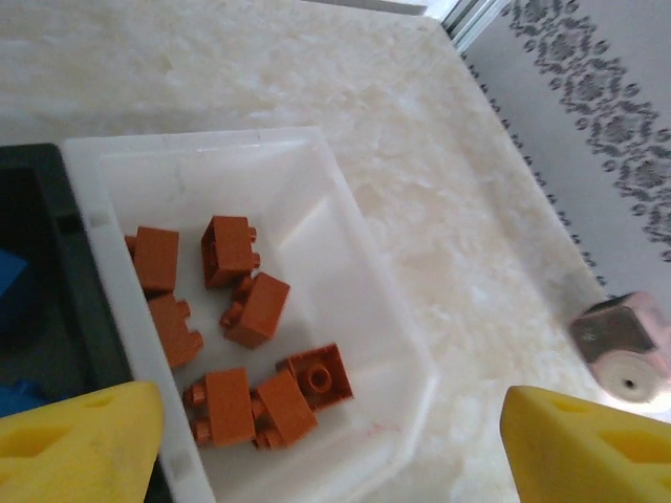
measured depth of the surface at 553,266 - 413 mm
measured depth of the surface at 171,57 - 294 mm
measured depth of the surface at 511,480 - 283 mm
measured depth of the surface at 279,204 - 248 mm
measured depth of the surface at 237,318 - 210 mm
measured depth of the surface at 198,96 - 291 mm
